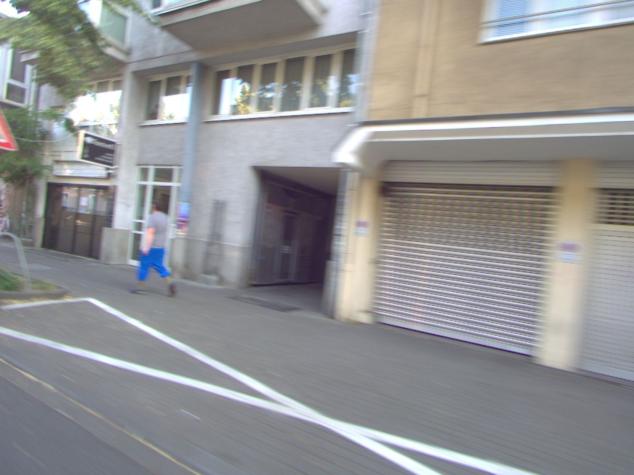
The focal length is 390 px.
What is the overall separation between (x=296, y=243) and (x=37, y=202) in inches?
366

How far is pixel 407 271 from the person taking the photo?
731 centimetres

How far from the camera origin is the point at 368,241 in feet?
24.0

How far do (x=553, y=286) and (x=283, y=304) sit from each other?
4.88 meters

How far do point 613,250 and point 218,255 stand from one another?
778cm

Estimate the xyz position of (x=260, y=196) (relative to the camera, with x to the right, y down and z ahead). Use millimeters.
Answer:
(-1427, -1006, 9894)

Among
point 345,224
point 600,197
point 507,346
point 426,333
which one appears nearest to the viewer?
point 600,197

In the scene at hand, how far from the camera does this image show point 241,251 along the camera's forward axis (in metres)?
9.44

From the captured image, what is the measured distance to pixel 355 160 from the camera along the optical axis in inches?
254

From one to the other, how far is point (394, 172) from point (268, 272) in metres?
4.57

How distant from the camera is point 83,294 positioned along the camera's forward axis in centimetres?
692

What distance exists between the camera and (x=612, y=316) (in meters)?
5.75

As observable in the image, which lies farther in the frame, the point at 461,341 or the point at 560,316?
the point at 461,341

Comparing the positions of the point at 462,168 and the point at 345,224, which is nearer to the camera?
the point at 462,168

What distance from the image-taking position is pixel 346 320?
7323 mm

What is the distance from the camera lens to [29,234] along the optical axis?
1335 cm

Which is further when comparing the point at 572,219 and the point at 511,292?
the point at 511,292

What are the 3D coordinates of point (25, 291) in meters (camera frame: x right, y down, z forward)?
(-4.88, 0.88, 6.43)

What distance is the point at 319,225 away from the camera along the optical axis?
13.8 meters

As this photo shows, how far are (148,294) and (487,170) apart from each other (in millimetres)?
6548

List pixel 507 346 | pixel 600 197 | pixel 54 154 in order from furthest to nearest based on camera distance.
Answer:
pixel 54 154
pixel 507 346
pixel 600 197

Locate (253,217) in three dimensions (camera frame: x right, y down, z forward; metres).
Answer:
(-1.59, -0.47, 9.68)

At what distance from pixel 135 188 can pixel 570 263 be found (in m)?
11.0
